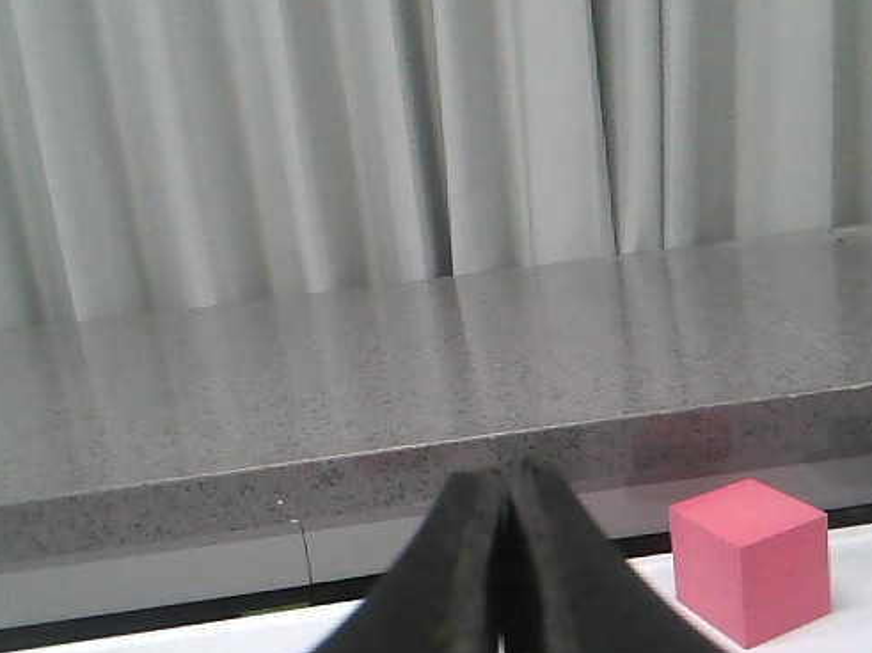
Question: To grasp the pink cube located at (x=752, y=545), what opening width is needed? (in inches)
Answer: ~3.2 in.

